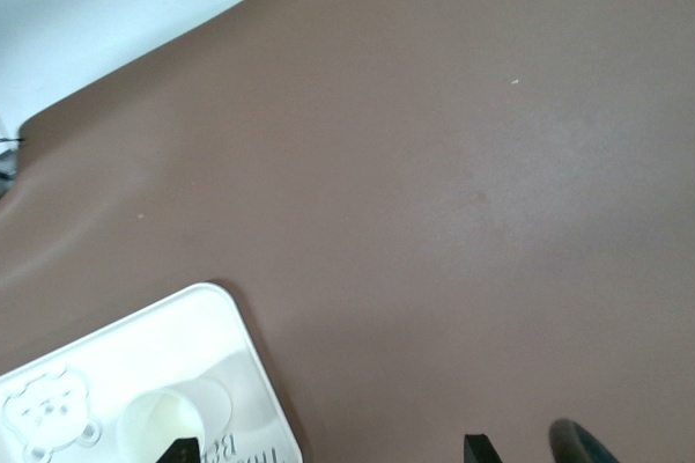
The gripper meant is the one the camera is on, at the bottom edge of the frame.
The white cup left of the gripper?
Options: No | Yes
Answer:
Yes
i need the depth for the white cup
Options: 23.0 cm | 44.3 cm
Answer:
44.3 cm
